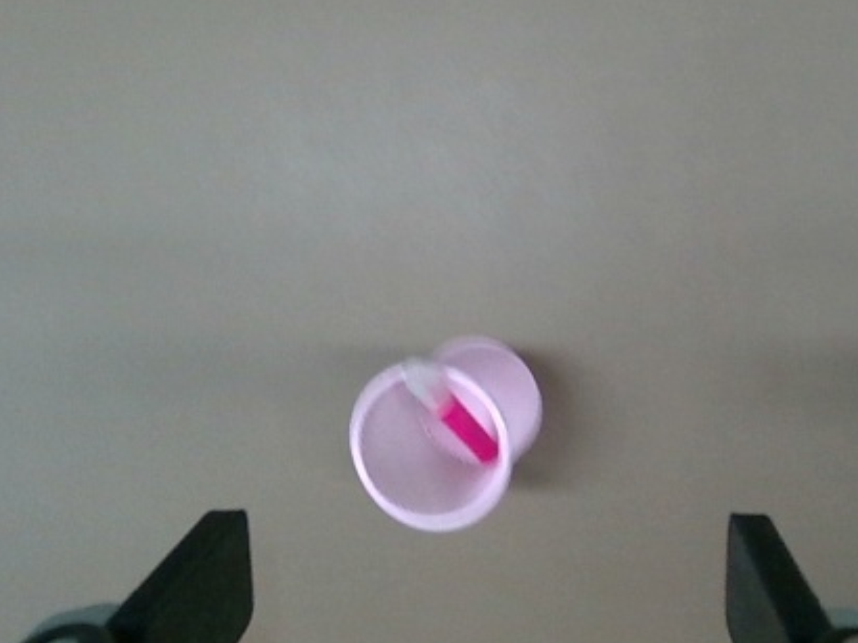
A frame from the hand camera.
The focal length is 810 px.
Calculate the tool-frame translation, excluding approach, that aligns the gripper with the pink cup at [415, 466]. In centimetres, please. left by 7, down by 9
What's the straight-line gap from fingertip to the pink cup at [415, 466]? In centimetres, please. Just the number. 34
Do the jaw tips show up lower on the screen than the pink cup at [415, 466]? yes
